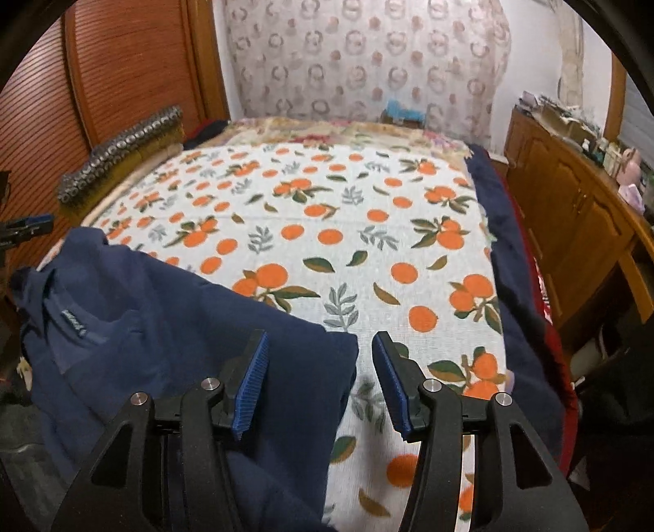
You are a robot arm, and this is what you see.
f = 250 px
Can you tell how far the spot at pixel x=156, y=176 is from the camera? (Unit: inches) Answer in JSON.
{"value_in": 14.6}
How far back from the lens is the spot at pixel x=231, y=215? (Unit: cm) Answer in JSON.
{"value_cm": 25.9}
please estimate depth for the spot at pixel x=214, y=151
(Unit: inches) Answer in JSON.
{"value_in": 15.7}
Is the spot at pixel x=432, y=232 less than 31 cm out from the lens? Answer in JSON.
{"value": true}
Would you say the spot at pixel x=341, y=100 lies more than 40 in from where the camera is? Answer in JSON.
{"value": true}
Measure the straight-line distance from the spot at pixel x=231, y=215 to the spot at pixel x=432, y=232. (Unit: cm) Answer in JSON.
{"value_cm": 20.8}
